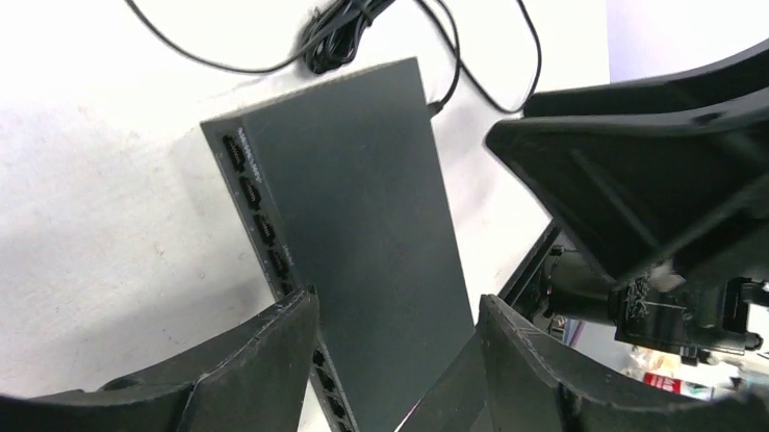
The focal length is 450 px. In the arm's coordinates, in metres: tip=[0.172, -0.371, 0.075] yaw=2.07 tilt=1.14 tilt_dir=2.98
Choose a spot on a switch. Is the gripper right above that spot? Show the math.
Switch: pixel (348, 202)
Where the gripper would land: (322, 288)
Gap right in the image ≈ 0.012 m
Gap up in the image ≈ 0.032 m
Image right, in the arm's axes = (cos(yaw), sin(yaw)) = (cos(2.07), sin(2.07)) = (-0.479, 0.878)
Image up, in the arm's axes = (-sin(yaw), cos(yaw)) = (-0.878, -0.479)
Move = gap right × image right + gap up × image up = 0.012 × (-0.479, 0.878) + 0.032 × (-0.878, -0.479) = (-0.034, -0.005) m
Target = tip + move = (0.172, -0.371) + (-0.034, -0.005) = (0.138, -0.376) m
Length of the move = √((-0.034)² + (-0.005)²) = 0.034 m
Lined up (within 0.02 m)? 0.034 ≥ 0.02, so no
